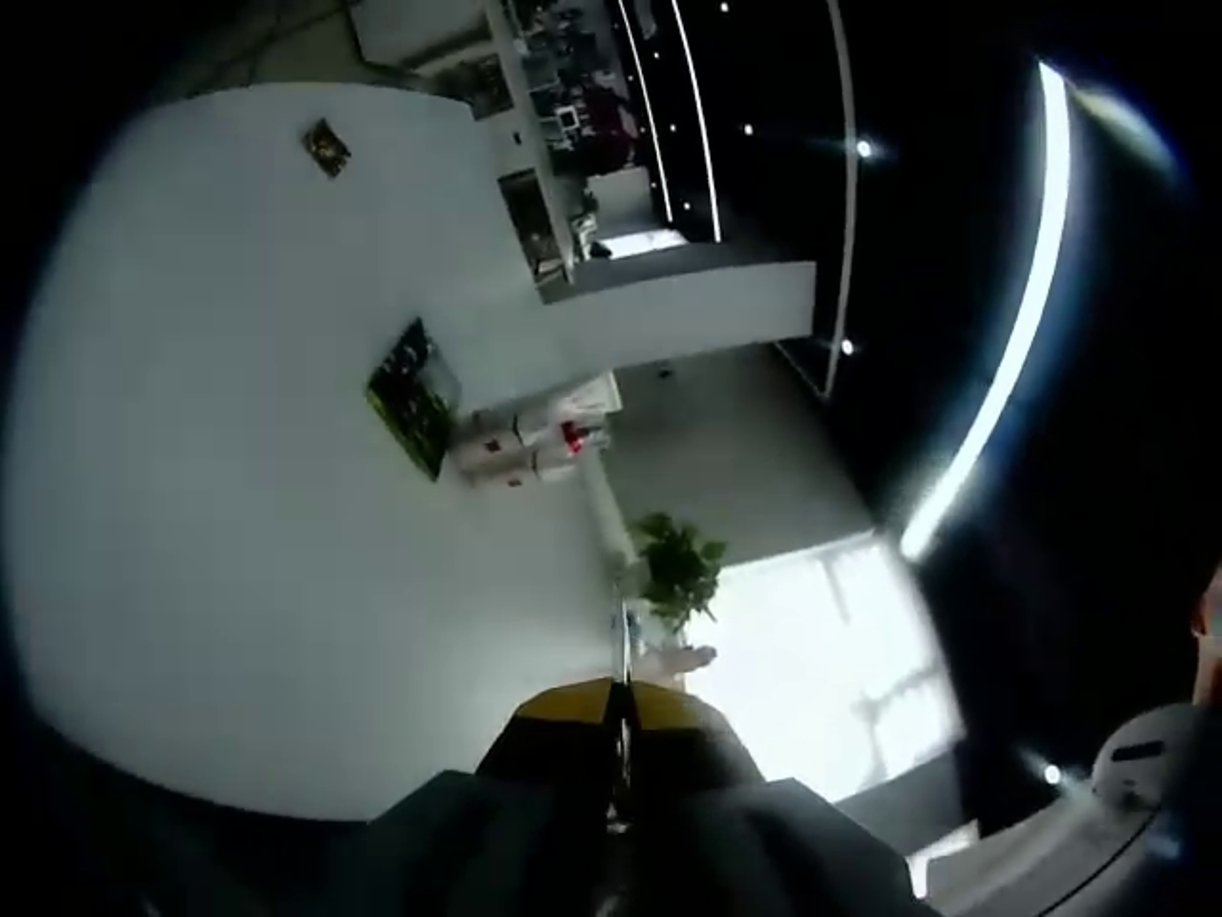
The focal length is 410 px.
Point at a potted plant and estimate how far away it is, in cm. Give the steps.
Pixel: (680, 564)
Opposite edges: (662, 621), (684, 524)
Size in pixels = √((684 − 662)² + (621 − 524)²) = 99 px
Real size ≈ 31.2 cm
Depth = focal length × real size ÷ size in pixels = 410 × 31.2 ÷ 99 = 129.2 cm
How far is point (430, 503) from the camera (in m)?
0.35
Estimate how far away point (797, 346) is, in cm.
340.7
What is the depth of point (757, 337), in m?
2.84
